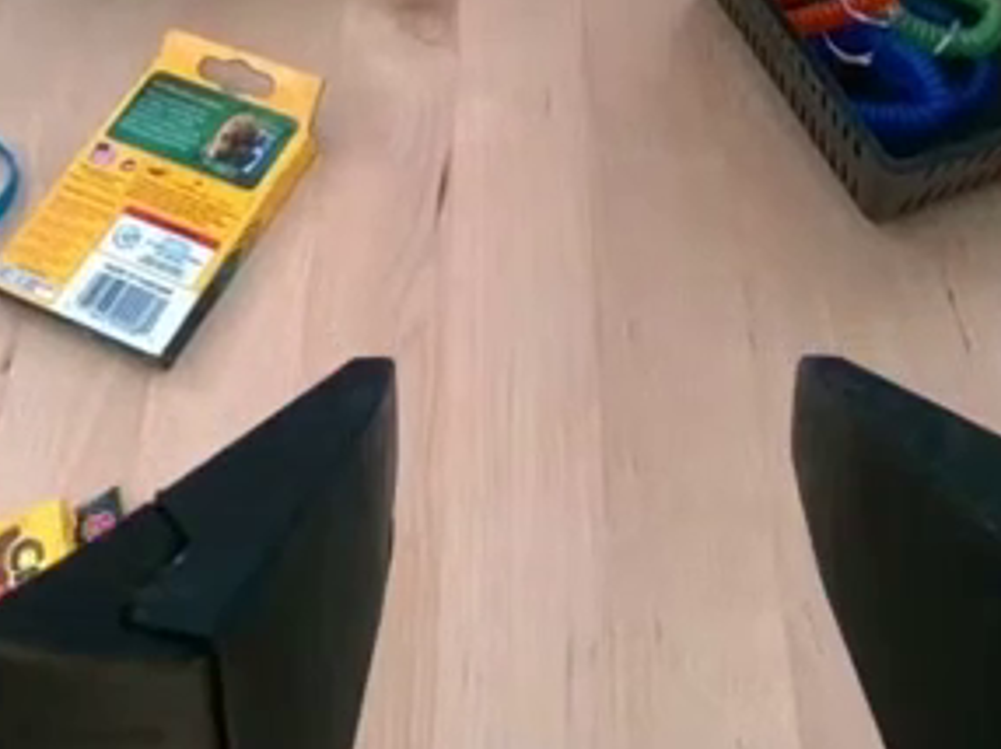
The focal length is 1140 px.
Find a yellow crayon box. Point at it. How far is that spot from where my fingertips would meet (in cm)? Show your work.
Where the fingertips would meet: pixel (612, 405), depth ≈ 10.9 cm
Yellow crayon box: pixel (124, 257), depth ≈ 37.2 cm
Ahead = object depth − fingertip depth = 37.2 − 10.9 = 26.3 cm
Right of the fingertips ≈ -13.4 cm
Down from the fingertips ≈ -0.4 cm
Distance = √(ahead² + right² + down²) = √(26.3² + (-13.4)² + (-0.4)²) = 29.5 cm
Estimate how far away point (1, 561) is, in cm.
31.7
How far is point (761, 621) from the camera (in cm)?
30.6
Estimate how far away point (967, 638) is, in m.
0.075
